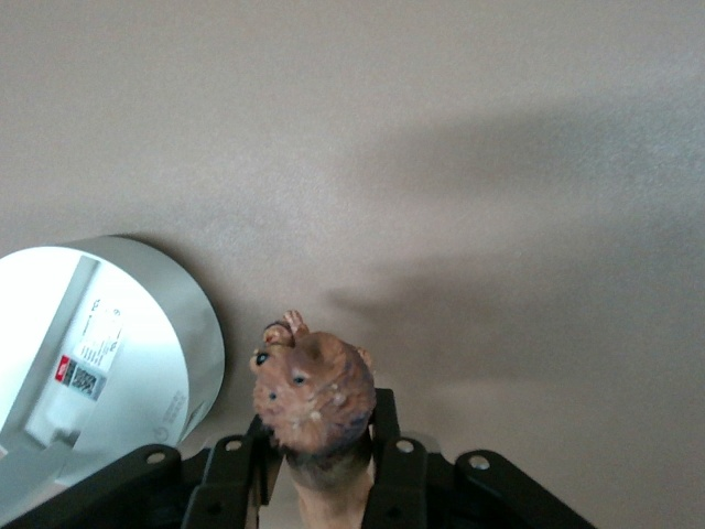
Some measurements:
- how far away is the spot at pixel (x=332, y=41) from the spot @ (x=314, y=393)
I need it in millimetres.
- 152 millimeters
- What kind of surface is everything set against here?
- A plain, greyish-beige surface
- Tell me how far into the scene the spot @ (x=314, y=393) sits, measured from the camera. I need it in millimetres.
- 109 millimeters
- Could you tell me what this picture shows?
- Black gripper jaws hold a small, lumpy brown figurine above a plain greyish-beige surface, with a round white and silver object bearing a label at the left.
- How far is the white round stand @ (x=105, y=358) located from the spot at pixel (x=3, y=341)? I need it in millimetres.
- 45 millimeters
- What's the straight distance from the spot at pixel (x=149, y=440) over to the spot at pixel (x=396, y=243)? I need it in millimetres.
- 144 millimeters
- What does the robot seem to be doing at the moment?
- Gripping a small brown figurine
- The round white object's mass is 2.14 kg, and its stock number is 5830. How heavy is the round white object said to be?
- 2.14 kg
